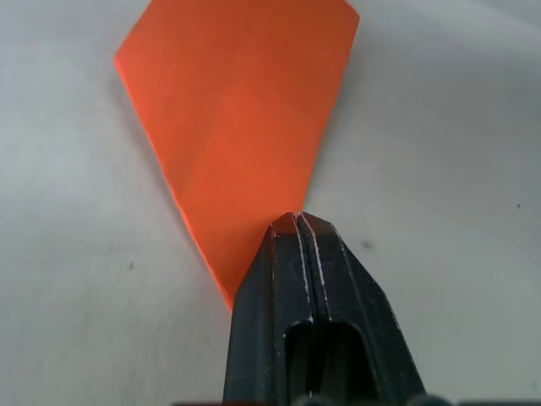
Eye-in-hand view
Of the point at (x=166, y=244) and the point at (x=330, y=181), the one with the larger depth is the point at (x=330, y=181).
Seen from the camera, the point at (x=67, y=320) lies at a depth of 86 millimeters.
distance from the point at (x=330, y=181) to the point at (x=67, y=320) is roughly 90 millimeters
